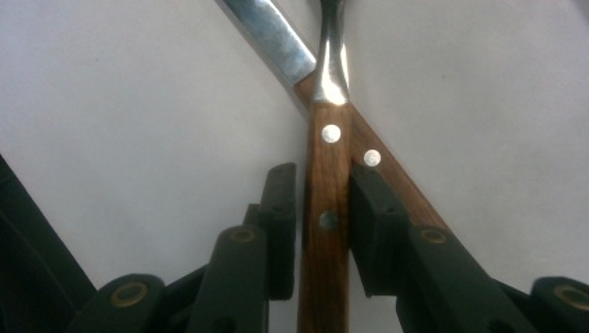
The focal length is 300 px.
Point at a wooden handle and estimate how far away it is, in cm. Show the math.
Pixel: (324, 260)
Opposite edges: (304, 217), (346, 219)
Span in pixels = √((346 - 304)² + (219 - 217)²) = 42 px
True span ≈ 1.1 cm
Depth = focal length × true span / span in pixels = 300 × 1.1 / 42 = 7.9 cm
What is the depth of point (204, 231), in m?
0.115
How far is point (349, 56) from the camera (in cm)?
11.5
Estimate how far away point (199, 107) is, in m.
0.115
